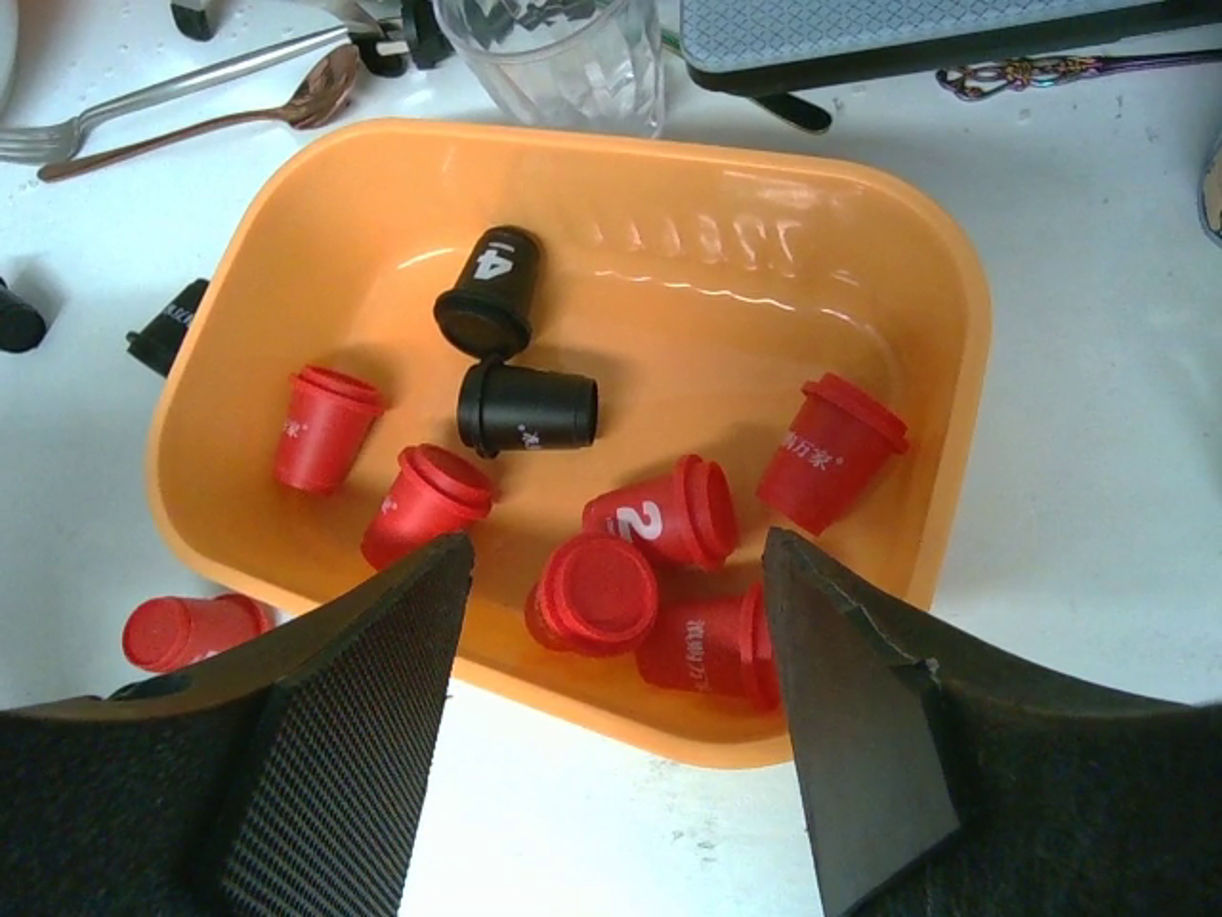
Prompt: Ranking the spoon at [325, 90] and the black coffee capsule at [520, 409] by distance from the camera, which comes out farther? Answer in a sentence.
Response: The more distant is the spoon.

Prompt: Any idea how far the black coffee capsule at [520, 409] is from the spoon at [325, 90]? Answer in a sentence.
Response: They're about 20.5 centimetres apart.

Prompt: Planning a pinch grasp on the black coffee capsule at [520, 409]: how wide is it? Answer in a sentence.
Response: It's about 2.7 centimetres across.

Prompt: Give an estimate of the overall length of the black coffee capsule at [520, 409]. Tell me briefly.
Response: Best guess, 4.7 centimetres.

